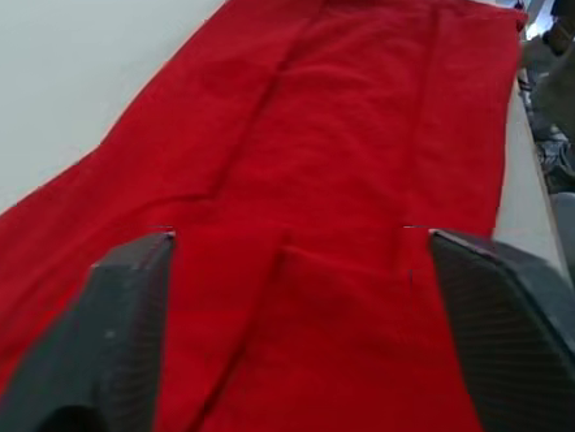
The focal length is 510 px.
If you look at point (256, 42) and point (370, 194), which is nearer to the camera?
point (370, 194)

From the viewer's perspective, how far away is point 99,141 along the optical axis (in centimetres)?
24.8

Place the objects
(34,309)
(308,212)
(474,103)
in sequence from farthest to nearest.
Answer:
1. (474,103)
2. (308,212)
3. (34,309)

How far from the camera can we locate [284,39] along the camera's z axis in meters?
0.318

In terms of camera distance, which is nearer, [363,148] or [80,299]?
[80,299]

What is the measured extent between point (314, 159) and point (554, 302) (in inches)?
7.26

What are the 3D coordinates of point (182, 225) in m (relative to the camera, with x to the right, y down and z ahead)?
(-0.043, 0.004, 0.209)

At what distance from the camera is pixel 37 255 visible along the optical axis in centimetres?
19.0

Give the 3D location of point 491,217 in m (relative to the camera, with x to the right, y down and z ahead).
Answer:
(0.093, 0.001, 0.241)

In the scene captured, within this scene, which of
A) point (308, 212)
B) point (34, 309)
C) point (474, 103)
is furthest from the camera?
point (474, 103)

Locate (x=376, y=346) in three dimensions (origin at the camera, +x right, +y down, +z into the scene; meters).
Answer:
(0.030, 0.044, 0.177)

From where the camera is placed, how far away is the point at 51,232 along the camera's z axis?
0.653 ft

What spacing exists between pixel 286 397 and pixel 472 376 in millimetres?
89

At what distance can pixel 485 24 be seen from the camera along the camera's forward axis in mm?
356

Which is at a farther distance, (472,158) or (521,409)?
(472,158)

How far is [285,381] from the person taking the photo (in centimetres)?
16.6

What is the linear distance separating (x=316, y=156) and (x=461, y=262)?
16.6cm

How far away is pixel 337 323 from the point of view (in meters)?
0.184

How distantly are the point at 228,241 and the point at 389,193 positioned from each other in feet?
0.270

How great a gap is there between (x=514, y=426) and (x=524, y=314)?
0.016m

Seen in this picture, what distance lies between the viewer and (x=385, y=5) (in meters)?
0.365

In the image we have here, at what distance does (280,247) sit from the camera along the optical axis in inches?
8.08
